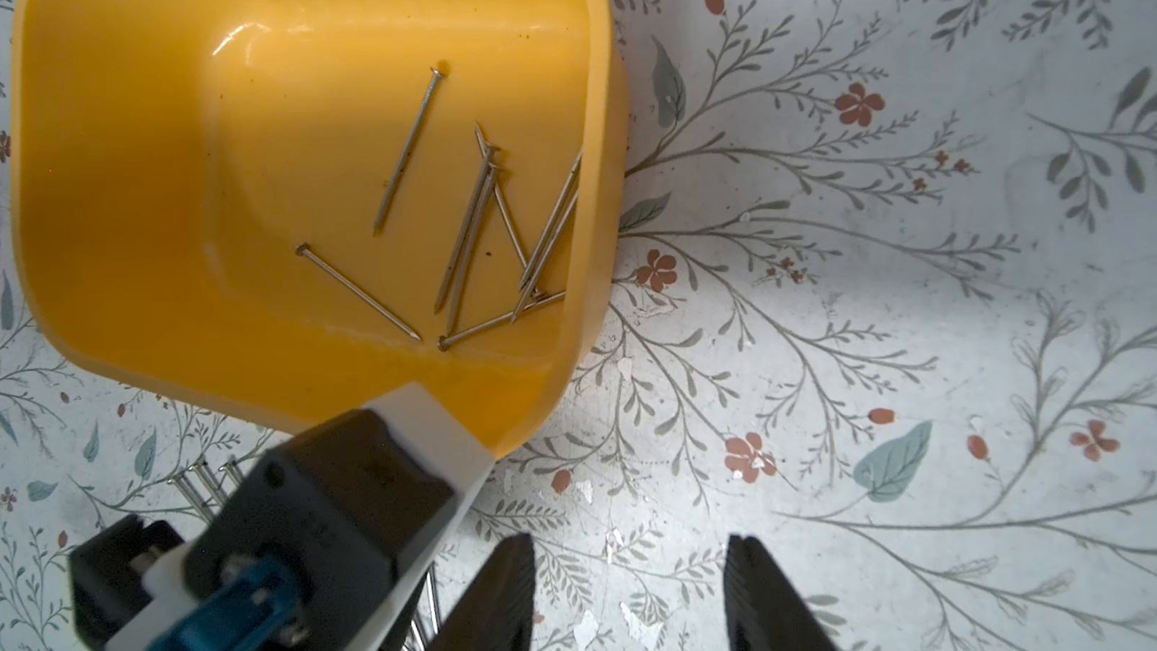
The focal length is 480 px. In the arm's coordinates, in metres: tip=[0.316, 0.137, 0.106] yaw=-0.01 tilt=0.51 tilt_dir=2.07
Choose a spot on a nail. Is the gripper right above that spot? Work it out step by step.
Nail: pixel (304, 250)
Where the gripper would land: (704, 419)
Error right in the image ≈ -0.191 m
Error up in the image ≈ 0.063 m
Image right, in the arm's axes = (cos(yaw), sin(yaw)) = (cos(-0.01), sin(-0.01)) = (1.000, -0.010)
Image up, in the arm's axes = (-sin(yaw), cos(yaw)) = (0.010, 1.000)
Move = error right × image right + error up × image up = -0.191 × (1.000, -0.010) + 0.063 × (0.010, 1.000) = (-0.190, 0.065) m
New position = tip + move = (0.316, 0.137) + (-0.190, 0.065) = (0.126, 0.202) m
Length of the move = √((-0.190)² + 0.065²) = 0.201 m
Lined up (within 0.02 m)? 0.201 ≥ 0.02, so no
